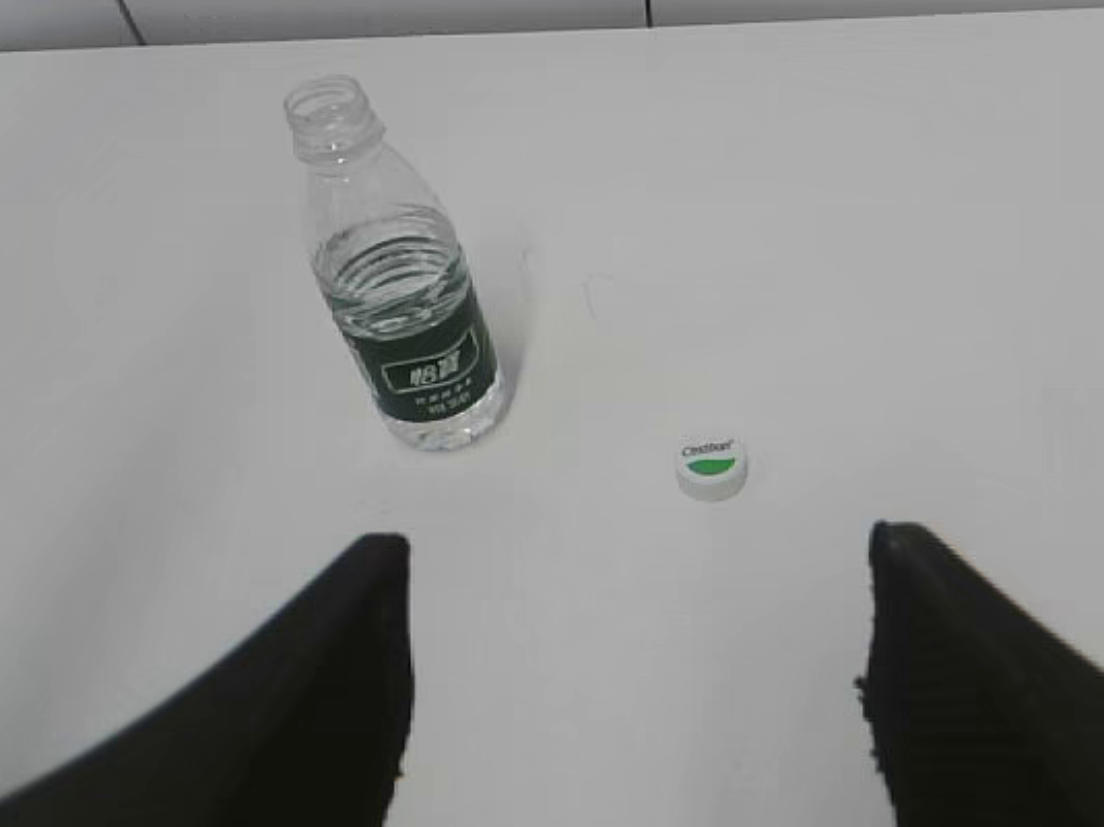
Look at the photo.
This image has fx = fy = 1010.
If the robot grabbed the bottle near (x=395, y=269) when it meant to grab the cap near (x=712, y=467), did it err to the right or left? Left.
To slide the cap near (x=712, y=467) toward the bottle near (x=395, y=269), which way do I push it, right or left, from the camera's view? Left.
Looking from the bottom of the picture upward, is the bottle near (x=395, y=269) seen later than the cap near (x=712, y=467)? Yes.
